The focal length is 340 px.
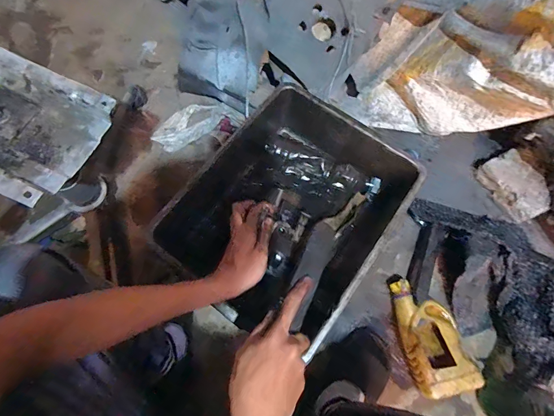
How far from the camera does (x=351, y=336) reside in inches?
30.49

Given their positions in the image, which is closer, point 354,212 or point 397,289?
point 354,212

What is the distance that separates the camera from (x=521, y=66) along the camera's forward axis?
0.57 m

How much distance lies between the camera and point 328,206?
2.189ft

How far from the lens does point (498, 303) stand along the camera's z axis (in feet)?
2.52

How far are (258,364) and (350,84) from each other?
0.83 metres

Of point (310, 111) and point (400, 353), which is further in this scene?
point (400, 353)

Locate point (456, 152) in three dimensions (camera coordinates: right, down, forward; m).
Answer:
(0.484, -0.154, 0.935)

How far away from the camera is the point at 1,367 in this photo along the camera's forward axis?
26.1 centimetres

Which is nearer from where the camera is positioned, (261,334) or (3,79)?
(261,334)

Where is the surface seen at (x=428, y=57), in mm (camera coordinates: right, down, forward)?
(333, -333, 746)

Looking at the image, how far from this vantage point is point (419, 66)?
761mm

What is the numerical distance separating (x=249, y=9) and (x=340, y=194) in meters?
0.46

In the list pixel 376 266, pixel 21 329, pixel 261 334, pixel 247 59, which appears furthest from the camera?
pixel 376 266

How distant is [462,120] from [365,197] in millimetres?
368

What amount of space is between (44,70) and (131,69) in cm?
55.7

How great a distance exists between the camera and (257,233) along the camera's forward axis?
0.48 meters

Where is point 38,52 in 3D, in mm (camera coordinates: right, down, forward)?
(-717, -467, 952)

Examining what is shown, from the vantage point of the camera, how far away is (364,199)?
0.66 m

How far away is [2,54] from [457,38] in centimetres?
80.0

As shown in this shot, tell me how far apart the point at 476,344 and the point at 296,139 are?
608 mm

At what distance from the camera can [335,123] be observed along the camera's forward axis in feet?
2.17

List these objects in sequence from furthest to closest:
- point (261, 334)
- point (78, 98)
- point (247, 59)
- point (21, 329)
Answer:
point (247, 59)
point (78, 98)
point (261, 334)
point (21, 329)
